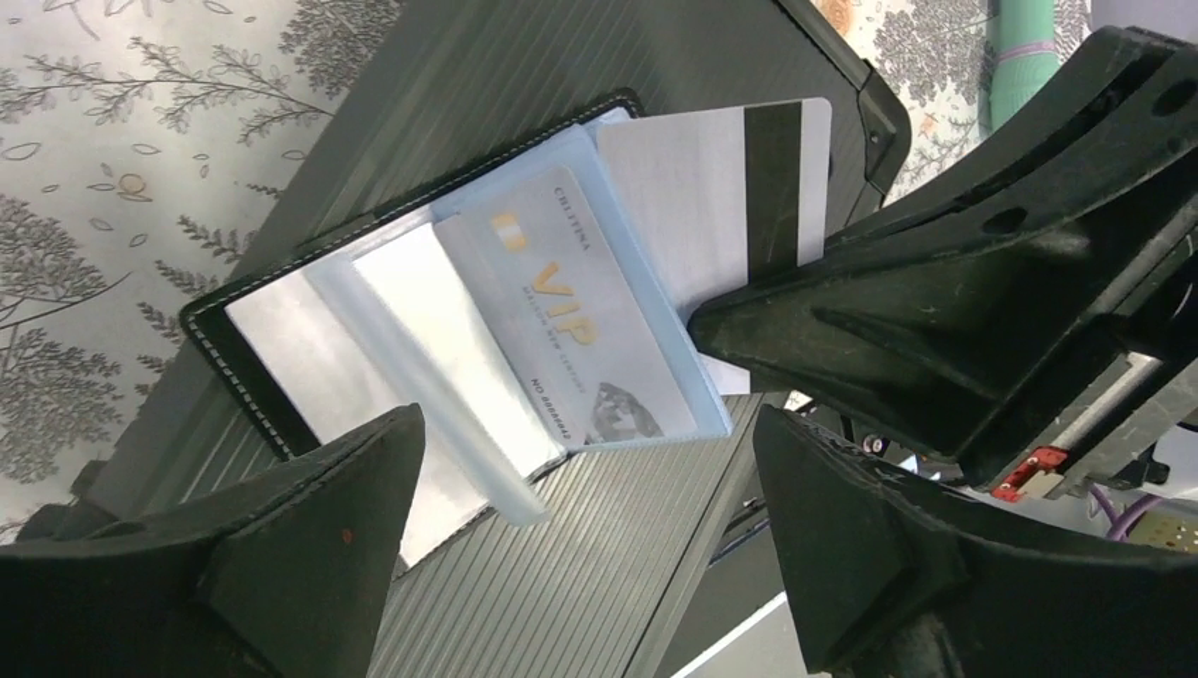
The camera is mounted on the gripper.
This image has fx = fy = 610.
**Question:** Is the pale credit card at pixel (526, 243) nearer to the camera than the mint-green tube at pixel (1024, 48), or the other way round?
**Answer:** The pale credit card

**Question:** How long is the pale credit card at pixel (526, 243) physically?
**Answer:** 84 mm

